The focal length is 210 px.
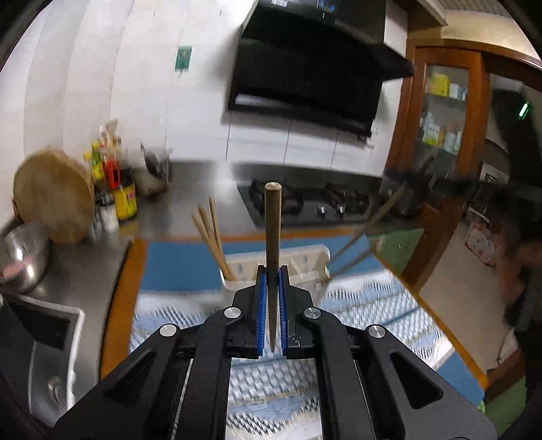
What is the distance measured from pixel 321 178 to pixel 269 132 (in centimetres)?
43.2

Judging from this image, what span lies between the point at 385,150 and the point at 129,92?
168.1 centimetres

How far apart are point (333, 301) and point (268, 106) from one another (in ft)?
2.963

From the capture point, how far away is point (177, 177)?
98.4 centimetres

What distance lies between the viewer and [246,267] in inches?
13.13

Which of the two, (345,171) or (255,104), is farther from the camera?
(345,171)

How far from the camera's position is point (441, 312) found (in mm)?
1253

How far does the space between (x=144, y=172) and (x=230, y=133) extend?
478mm

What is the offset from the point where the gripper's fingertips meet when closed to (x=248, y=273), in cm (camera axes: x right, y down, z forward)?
(-4.2, 5.6, 20.7)

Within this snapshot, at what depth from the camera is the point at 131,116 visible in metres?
0.765

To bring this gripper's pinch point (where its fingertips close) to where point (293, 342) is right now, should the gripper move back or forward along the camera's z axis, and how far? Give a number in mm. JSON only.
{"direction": "back", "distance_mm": 65}

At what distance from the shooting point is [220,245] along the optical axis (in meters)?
0.286

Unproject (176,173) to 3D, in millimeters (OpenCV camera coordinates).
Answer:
(-495, -232, 972)

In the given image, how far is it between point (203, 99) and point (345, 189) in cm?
92.1

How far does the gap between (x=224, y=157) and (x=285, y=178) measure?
36.8cm

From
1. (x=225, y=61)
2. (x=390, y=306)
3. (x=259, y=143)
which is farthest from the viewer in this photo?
(x=259, y=143)

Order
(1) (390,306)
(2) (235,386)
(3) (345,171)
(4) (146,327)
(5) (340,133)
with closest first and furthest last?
1. (2) (235,386)
2. (4) (146,327)
3. (1) (390,306)
4. (5) (340,133)
5. (3) (345,171)

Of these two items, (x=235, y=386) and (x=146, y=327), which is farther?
(x=146, y=327)

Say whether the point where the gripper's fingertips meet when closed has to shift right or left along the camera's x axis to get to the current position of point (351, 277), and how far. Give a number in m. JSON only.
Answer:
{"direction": "right", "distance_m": 0.210}

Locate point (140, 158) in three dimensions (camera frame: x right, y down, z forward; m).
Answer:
(-0.546, -0.245, 0.704)

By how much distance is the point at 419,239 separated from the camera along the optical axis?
3.666ft

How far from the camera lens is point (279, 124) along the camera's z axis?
3.437 ft

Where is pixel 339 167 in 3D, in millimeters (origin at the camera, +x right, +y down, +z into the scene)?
(438, -341, 1301)

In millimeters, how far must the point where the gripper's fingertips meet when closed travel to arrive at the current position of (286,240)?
486

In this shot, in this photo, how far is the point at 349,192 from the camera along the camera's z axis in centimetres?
112.7

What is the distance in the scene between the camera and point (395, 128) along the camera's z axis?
127.3 cm

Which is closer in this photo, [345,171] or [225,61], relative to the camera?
[225,61]
